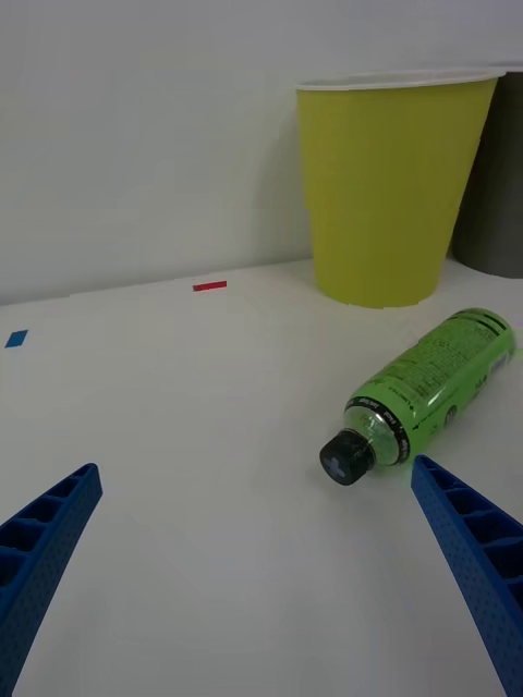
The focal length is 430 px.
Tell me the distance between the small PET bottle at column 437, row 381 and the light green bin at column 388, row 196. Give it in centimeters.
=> About 21.2cm.
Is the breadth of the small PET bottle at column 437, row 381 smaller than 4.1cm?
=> Nope.
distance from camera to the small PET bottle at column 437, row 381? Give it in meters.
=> Maybe 0.301m.
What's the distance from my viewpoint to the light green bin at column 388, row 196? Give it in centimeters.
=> It's about 42.1cm away.
